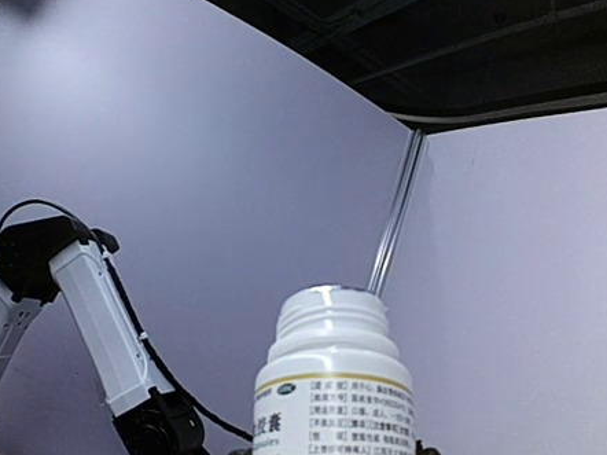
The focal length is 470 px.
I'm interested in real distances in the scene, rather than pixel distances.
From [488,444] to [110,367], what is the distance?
2.052ft

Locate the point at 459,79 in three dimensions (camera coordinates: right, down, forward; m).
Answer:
(1.224, -1.172, 3.412)

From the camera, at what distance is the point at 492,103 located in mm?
3081

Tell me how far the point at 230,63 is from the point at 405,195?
52.5 centimetres

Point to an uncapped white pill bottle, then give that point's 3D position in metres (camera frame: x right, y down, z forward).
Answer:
[334,432], at (0.005, 0.035, 0.074)

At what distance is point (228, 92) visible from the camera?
0.885 m

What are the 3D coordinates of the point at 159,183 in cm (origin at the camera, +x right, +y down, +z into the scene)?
(-26.2, -7.9, 82.4)

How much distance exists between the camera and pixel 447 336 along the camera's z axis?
0.871 m

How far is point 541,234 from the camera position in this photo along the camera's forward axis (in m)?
0.776

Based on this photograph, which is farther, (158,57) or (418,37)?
(418,37)

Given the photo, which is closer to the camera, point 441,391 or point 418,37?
point 441,391

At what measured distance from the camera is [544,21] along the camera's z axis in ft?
6.913

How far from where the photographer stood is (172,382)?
0.434m

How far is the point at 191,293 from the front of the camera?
86.2 centimetres

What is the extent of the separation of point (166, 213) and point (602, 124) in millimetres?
831

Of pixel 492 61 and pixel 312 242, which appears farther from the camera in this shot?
pixel 492 61

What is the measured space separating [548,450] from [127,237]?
0.795 m

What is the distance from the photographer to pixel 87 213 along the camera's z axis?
754mm
